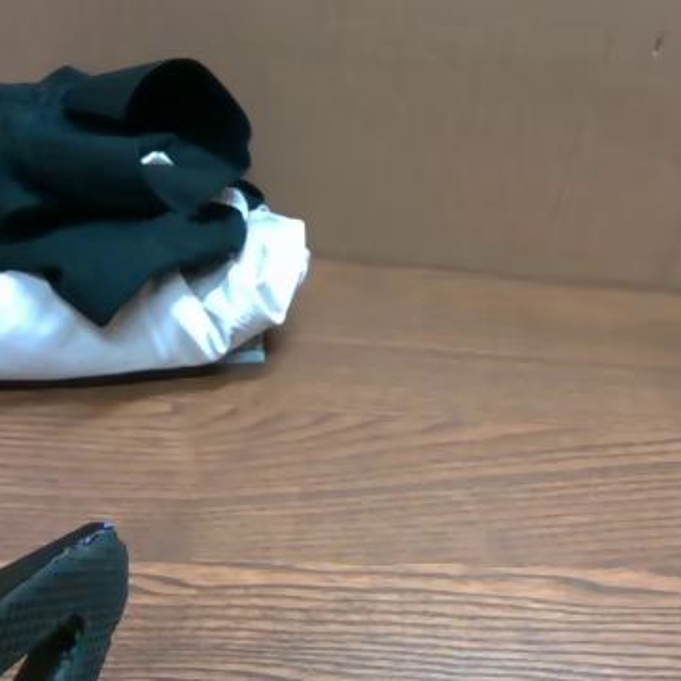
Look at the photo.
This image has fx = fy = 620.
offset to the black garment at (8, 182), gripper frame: 0.229 metres left; 0.004 metres up; 0.270 metres forward.
